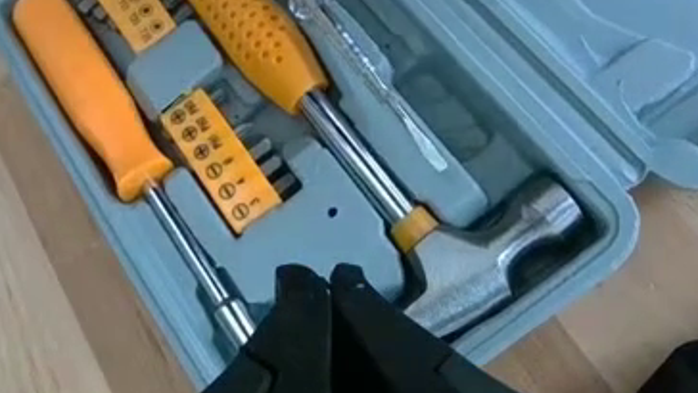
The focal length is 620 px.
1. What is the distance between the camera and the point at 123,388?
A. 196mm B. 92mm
A. 196mm
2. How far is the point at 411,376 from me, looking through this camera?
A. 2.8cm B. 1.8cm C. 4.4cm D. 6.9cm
D. 6.9cm
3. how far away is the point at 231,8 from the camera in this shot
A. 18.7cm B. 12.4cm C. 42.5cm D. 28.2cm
A. 18.7cm
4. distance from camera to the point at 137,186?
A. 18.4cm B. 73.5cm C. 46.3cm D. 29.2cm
A. 18.4cm
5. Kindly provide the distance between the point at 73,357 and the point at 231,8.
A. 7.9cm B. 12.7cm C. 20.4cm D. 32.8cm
B. 12.7cm
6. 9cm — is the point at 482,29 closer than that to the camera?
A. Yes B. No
B. No
